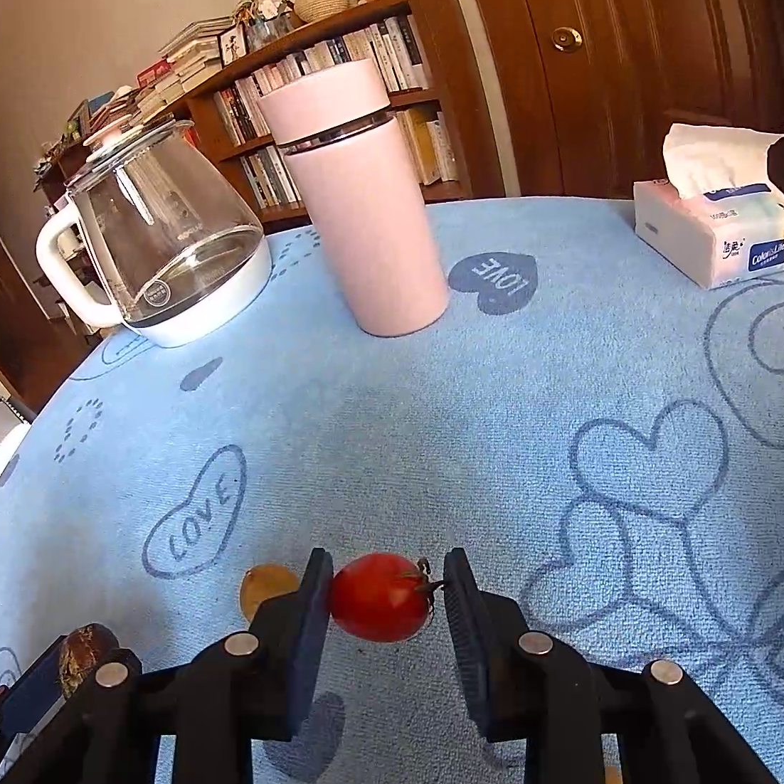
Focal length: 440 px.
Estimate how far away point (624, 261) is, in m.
0.244
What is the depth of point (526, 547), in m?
0.155
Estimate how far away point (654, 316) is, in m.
0.205
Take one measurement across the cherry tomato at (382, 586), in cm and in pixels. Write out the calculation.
True size ≈ 2.6 cm
Opposite edges: (379, 641), (384, 552)
Apparent size = √((384 - 379)² + (641 - 552)²) = 89 px
